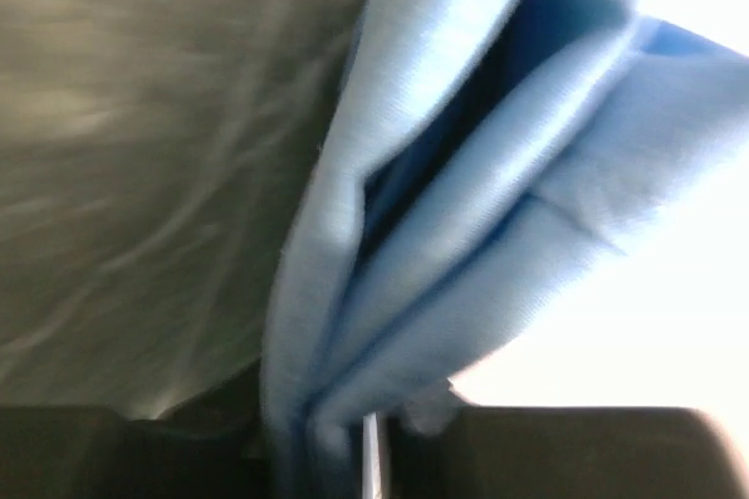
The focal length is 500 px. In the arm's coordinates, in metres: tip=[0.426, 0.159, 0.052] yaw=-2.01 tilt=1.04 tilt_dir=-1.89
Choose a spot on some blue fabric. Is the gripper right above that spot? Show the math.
Blue fabric: at (461, 201)
Where the gripper would land: (247, 277)
Offset right in the image ≈ -0.026 m (measured in the arm's xy plane; from this camera angle, the point appears right of the landing spot)
Offset up in the image ≈ 0.076 m
Image right, in the arm's axes = (cos(yaw), sin(yaw)) = (cos(-2.01), sin(-2.01)) = (-0.425, -0.905)
Image up, in the arm's axes = (-sin(yaw), cos(yaw)) = (0.905, -0.425)
Move = offset right × image right + offset up × image up = -0.026 × (-0.425, -0.905) + 0.076 × (0.905, -0.425) = (0.080, -0.009) m
Goal = tip + move = (0.426, 0.159) + (0.080, -0.009) = (0.506, 0.150) m
Length of the move = √(0.080² + (-0.009)²) = 0.081 m
Lined up (within 0.02 m)? 0.081 ≥ 0.02, so no
